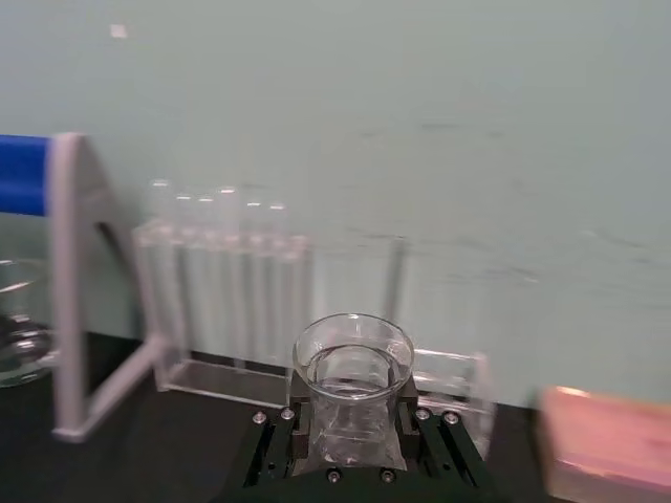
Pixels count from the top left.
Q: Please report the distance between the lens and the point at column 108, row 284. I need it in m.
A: 0.514
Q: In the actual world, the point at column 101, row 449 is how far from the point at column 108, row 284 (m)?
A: 0.208
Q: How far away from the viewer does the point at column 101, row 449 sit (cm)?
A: 37.7
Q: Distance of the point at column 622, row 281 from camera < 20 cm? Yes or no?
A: no
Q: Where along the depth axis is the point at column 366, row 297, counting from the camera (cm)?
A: 43.8
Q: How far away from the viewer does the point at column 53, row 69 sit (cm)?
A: 41.9
